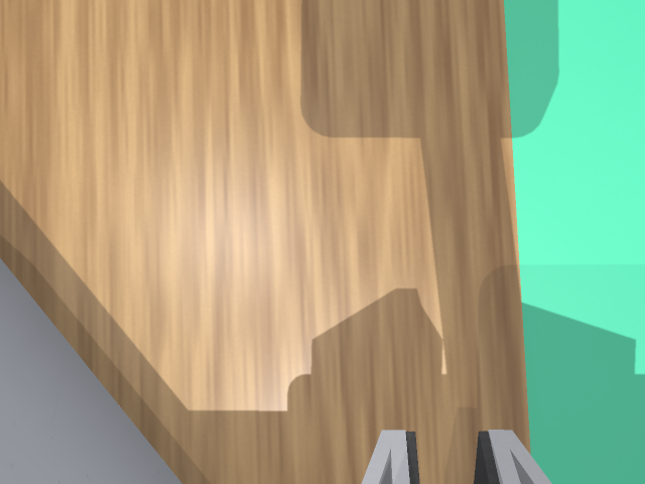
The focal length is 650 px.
<question>From fingertips to the surface at column 58, row 150, what's the distance? Reply in plain English.</question>
<answer>Distance from the fingertips to the surface at column 58, row 150: 11.9 cm.</answer>
<question>From fingertips to the surface at column 640, row 133, what's the distance? Reply in plain English.</question>
<answer>Distance from the fingertips to the surface at column 640, row 133: 9.9 cm.</answer>
<question>From fingertips to the surface at column 71, row 297, what's the distance? Reply in plain English.</question>
<answer>Distance from the fingertips to the surface at column 71, row 297: 10.2 cm.</answer>
